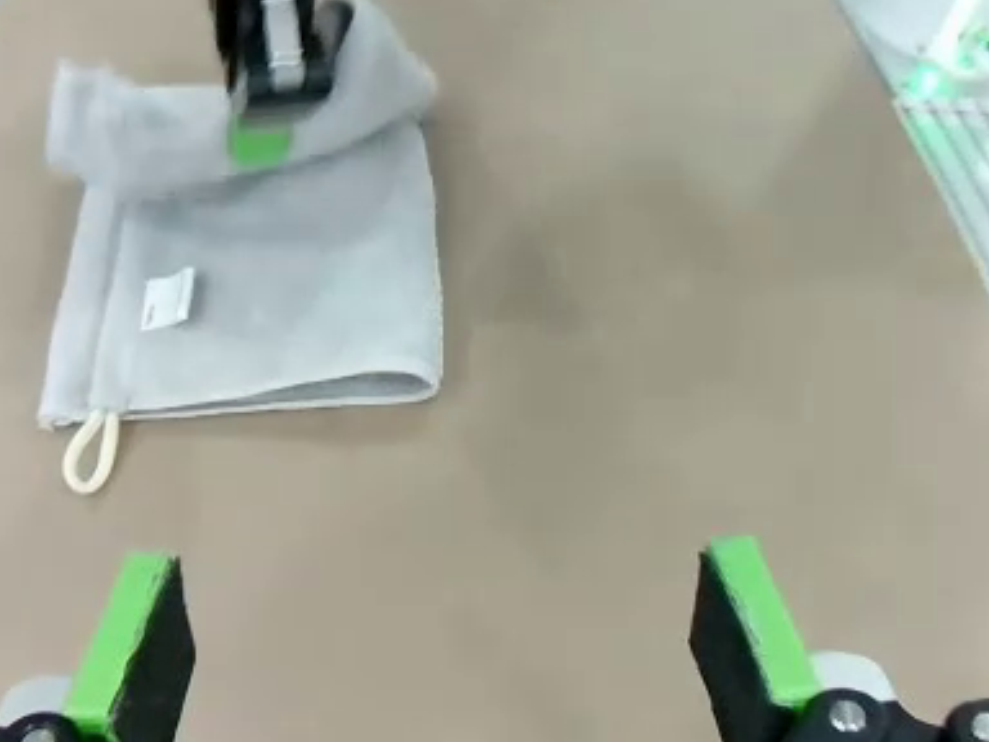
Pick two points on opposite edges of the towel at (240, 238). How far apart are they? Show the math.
Real size ≈ 18.8 cm
Edge pixels: (65, 281), (431, 193)
Apparent size = sqrt((431 - 65)^2 + (281 - 193)^2) = 376 px
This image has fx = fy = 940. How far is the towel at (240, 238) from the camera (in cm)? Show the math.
Depth = focal length * real size / apparent size = 940 * 18.8 / 376 = 47.0 cm
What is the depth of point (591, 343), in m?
0.413
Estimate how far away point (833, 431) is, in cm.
38.5
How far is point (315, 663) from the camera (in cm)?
32.5
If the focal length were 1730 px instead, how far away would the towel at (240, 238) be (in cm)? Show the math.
Depth = focal length * real size / apparent size = 1730 * 18.8 / 376 = 86.5 cm
